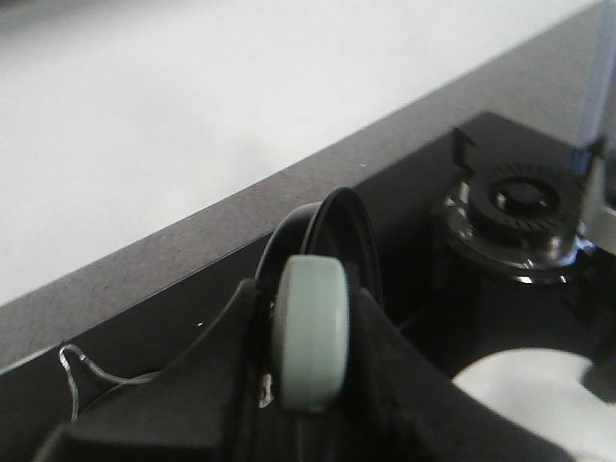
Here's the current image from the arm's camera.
camera depth of the surface at <538, 140> ... 650mm
the surface at <266, 61> distance from lens ... 566mm
more distant: the surface at <182, 121> or the surface at <411, 330> ... The surface at <182, 121>
additional distance the surface at <539, 147> beyond the surface at <388, 243> ... 107mm
range to the surface at <78, 245> ... 551mm
estimated 3D distance, the surface at <388, 243> to the surface at <539, 147> ... 273mm
